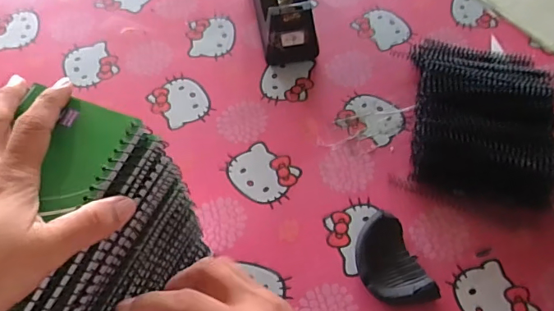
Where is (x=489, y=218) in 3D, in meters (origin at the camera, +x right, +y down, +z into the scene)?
(0.243, 0.072, 0.520)

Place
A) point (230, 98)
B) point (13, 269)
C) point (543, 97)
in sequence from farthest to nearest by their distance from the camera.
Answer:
point (230, 98) → point (543, 97) → point (13, 269)

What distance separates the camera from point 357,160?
571 mm

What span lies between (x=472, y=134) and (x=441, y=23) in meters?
0.23

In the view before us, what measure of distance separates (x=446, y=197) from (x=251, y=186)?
0.23m

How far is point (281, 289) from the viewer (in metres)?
0.50

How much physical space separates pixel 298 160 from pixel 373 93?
0.15 meters

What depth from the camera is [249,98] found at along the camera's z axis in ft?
2.04

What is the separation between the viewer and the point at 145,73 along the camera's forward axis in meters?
0.65

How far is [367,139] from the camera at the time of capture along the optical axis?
1.924 ft

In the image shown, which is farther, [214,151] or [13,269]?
[214,151]

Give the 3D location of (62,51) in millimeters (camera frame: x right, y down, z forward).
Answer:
(-315, -154, 676)

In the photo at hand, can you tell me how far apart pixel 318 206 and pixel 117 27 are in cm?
41.9

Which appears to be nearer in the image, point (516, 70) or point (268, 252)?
point (268, 252)

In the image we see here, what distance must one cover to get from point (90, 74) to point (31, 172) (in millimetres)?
443

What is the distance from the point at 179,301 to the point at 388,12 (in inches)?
22.83

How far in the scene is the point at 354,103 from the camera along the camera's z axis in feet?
2.01

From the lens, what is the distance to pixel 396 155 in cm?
56.9

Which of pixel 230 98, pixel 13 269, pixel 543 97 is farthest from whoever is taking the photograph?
pixel 230 98

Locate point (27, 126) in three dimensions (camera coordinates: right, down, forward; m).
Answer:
(-0.137, -0.016, 0.254)

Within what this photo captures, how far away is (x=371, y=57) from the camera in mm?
654

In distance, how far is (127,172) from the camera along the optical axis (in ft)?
0.89
